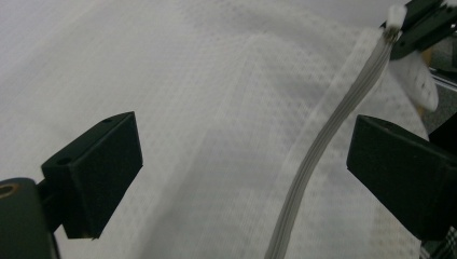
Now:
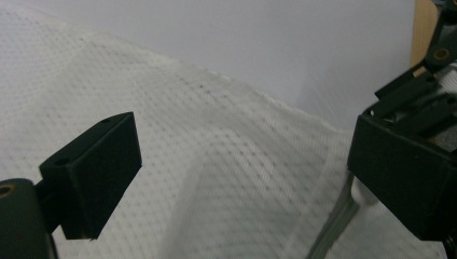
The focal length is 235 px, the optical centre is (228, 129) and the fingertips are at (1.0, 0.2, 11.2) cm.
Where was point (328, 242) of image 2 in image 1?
[344, 113]
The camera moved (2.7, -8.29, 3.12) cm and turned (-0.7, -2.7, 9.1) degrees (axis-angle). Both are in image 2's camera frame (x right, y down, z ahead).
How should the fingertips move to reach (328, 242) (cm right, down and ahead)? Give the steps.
Same point in image 1: (344, 113)
Lens distortion: small
Corrected for the turn = (344, 113) rotated by (0.7, 2.7, -9.1) degrees = (354, 90)
Shift in y = 90 - 242 = -152 px
Pixels from centre = 90 - 129 = -39 px
Depth = (focal length * move down - pixels from centre * move ahead) / shift = (235 * (-8.29) - (-39) * 3.12) / (-152) = (-1948.15 - (-121.68)) / (-152) = -1826.47 / (-152) = 12.0 cm
Right of the camera = (x - centre x) * depth / focal length = (328 - 228) * 12.0 / 235 = 5.1 cm
Down from the camera = (y - centre y) * depth / focal length = (242 - 129) * 12.0 / 235 = 5.8 cm
From the fingertips = (right, down, depth) - fingertips = (5.1, 5.8, 12.0) - (1.0, 0.2, 11.2) = (4.1, 5.6, 0.8) cm
Between the fingers? no
